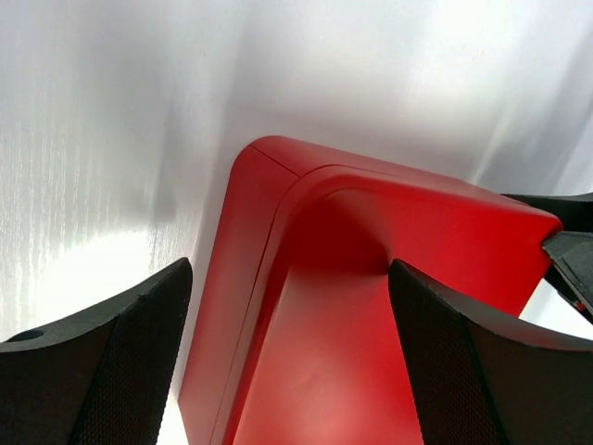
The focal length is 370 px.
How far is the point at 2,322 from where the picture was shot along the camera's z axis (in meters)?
0.15

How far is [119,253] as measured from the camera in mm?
162

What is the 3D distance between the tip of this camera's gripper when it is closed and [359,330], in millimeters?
42

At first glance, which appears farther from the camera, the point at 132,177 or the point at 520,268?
the point at 520,268

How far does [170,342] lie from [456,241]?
12.6cm

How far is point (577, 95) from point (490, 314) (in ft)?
0.94

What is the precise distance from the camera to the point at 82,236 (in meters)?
0.15

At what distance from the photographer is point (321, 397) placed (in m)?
0.16

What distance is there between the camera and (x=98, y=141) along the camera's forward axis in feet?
0.46

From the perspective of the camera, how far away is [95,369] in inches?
3.02

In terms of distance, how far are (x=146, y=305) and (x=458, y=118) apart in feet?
0.70

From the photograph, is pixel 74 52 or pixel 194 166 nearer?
pixel 74 52

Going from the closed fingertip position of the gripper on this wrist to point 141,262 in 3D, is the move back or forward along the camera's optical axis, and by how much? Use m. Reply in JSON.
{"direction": "forward", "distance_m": 0.019}

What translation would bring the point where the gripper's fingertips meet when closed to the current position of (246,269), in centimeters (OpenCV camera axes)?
(-1.7, -0.1, -0.5)

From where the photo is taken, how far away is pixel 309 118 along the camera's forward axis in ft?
0.59

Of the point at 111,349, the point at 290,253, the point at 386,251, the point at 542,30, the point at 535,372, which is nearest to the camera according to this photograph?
the point at 535,372

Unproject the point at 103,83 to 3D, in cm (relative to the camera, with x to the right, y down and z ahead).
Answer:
(-7.3, -5.3, 13.5)

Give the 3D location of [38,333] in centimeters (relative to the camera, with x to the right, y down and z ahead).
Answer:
(-5.5, 2.3, 7.6)

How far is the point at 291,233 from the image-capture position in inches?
4.87

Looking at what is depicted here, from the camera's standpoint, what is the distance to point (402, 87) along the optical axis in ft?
0.66

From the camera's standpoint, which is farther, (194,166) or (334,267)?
(194,166)

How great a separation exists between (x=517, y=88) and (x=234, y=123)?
20.1 centimetres

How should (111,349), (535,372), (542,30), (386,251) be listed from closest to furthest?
(535,372) < (111,349) < (386,251) < (542,30)

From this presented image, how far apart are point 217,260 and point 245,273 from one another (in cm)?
3.4

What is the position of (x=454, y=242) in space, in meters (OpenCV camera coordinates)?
(0.071, 0.008, 0.163)

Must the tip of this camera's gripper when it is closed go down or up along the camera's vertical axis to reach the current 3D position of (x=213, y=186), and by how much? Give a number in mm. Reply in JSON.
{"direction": "up", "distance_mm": 36}

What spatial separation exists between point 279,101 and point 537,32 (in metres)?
0.19
